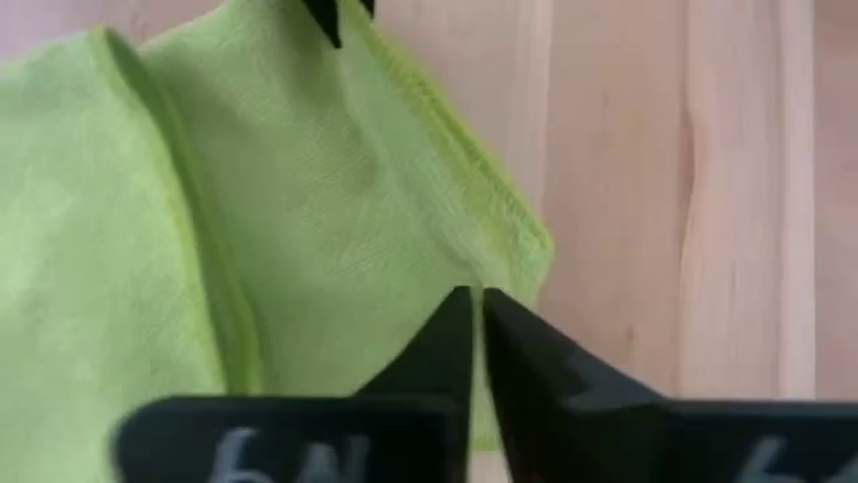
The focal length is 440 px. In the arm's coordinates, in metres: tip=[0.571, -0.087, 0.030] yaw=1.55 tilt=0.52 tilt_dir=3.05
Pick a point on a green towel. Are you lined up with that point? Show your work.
Green towel: at (258, 199)
Spot straight below the gripper: (457, 315)
Offset right in the picture ≈ -0.066 m
Offset up in the picture ≈ 0.037 m
Picture right, in the arm's axes = (cos(yaw), sin(yaw)) = (cos(1.55), sin(1.55)) = (0.021, 1.000)
Picture up, in the arm's axes = (-sin(yaw), cos(yaw)) = (-1.000, 0.021)
Move = offset right × picture right + offset up × picture up = -0.066 × (0.021, 1.000) + 0.037 × (-1.000, 0.021) = (-0.038, -0.065) m
New position = tip + move = (0.571, -0.087) + (-0.038, -0.065) = (0.533, -0.152) m
Length of the move = √((-0.038)² + (-0.065)²) = 0.075 m
Lined up (within 0.02 m)? 0.075 ≥ 0.02, so no
